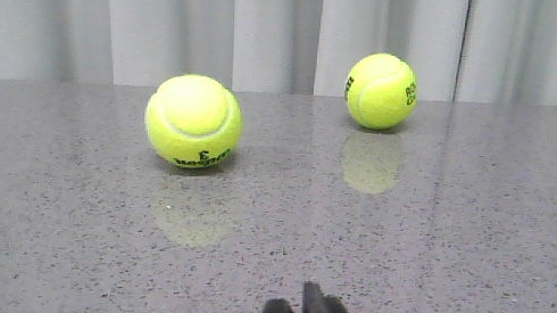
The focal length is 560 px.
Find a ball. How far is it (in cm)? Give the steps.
Location: (193, 124)
Edge pixels: (146, 121), (241, 121)
Apparent size = 241 - 146 = 95 px
Actual size ~ 6.6 cm
Depth = focal length * actual size / apparent size = 560 * 6.6 / 95 = 38.9 cm
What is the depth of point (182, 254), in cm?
30.1
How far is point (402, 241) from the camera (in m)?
0.32
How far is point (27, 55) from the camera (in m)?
0.63
